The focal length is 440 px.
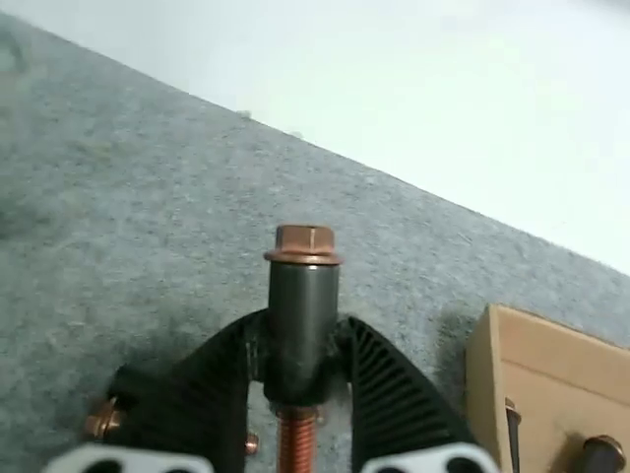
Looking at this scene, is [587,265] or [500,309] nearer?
[500,309]

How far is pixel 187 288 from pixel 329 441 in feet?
0.396

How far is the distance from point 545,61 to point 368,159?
0.177 m

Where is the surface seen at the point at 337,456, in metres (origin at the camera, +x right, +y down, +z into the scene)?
(0.005, 0.103, 0.210)

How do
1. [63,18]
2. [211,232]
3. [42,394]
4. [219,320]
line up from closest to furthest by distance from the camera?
[42,394], [219,320], [211,232], [63,18]

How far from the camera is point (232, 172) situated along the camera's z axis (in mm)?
385

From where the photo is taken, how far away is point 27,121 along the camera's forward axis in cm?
36.2

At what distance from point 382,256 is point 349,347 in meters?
0.233

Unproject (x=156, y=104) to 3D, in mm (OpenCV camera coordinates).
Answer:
(-170, -131, 444)

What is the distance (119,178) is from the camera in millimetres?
334

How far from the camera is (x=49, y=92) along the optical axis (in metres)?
0.409

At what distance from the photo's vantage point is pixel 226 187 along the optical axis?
0.364m

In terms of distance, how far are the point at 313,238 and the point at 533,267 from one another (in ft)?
1.095

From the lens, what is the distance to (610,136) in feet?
1.234

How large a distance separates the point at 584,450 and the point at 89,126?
42.5 centimetres

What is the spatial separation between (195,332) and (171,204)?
0.120 meters

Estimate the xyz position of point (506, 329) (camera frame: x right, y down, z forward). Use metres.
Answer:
(0.111, 0.057, 0.275)

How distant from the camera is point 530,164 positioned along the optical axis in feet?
1.343

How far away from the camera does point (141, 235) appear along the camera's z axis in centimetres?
29.3

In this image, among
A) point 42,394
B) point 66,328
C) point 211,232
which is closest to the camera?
point 42,394

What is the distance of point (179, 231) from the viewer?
0.307 metres

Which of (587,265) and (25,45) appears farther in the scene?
(25,45)

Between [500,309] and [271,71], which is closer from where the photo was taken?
[500,309]
